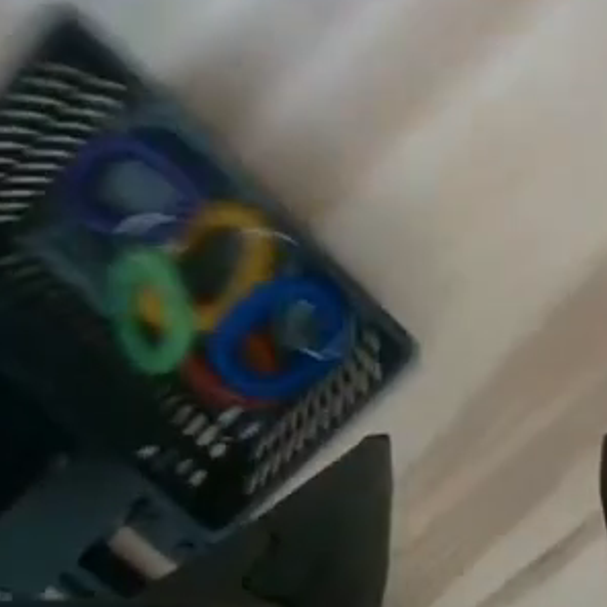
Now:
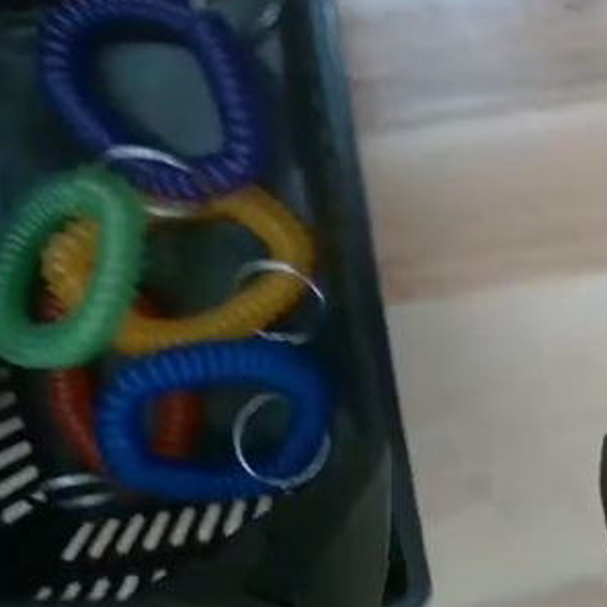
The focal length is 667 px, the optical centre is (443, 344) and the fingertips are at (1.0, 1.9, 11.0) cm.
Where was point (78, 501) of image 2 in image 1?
[249, 431]
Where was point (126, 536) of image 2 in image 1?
[283, 446]
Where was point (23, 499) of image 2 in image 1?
[219, 442]
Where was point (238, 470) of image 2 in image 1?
[309, 361]
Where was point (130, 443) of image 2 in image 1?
[242, 378]
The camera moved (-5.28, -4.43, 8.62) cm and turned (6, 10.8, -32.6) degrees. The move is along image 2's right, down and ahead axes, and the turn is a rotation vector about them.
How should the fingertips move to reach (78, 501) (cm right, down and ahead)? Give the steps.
In image 1: (249, 431)
Lens distortion: small
With the camera's turn undone = (249, 431) rotated by (-6, -10.8, 32.6) degrees = (68, 342)
Disparity in y = 342 - 501 = -159 px
Pixels from centre = 342 - 344 = -2 px
Depth = (focal length × move down - pixels from centre × move ahead) / disparity = (667 × (-4.43) - (-2) × 8.62) / (-159) = (-2954.81 - (-17.24)) / (-159) = -2937.57 / (-159) = 18.5 cm
Right of the camera = (x - centre x) × depth / focal length = (78 - 443) × 18.5 / 667 = -10.1 cm
Down from the camera = (y - centre y) × depth / focal length = (501 - 344) × 18.5 / 667 = 4.4 cm
From the fingertips = (right, down, depth) - fingertips = (-10.1, 4.4, 18.5) - (1.0, 1.9, 11.0) = (-11.1, 2.5, 7.5) cm
Would the fingertips close on that exact spot? no
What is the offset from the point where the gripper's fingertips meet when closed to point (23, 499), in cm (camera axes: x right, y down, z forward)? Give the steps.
In image 1: (219, 442)
Lens distortion: small
With the camera's turn undone = (219, 442) rotated by (-6, -10.8, 32.6) degrees = (30, 334)
Disparity in y = 334 - 499 = -165 px
Pixels from centre = 334 - 344 = -10 px
Depth = (focal length × move down - pixels from centre × move ahead) / disparity = (667 × (-4.43) - (-10) × 8.62) / (-165) = (-2954.81 - (-86.2)) / (-165) = -2868.61 / (-165) = 17.4 cm
Right of the camera = (x - centre x) × depth / focal length = (23 - 443) × 17.4 / 667 = -11.0 cm
Down from the camera = (y - centre y) × depth / focal length = (499 - 344) × 17.4 / 667 = 4.0 cm
From the fingertips = (right, down, depth) - fingertips = (-11.0, 4.0, 17.4) - (1.0, 1.9, 11.0) = (-12.0, 2.1, 6.4) cm
Would the fingertips close on that exact spot? no
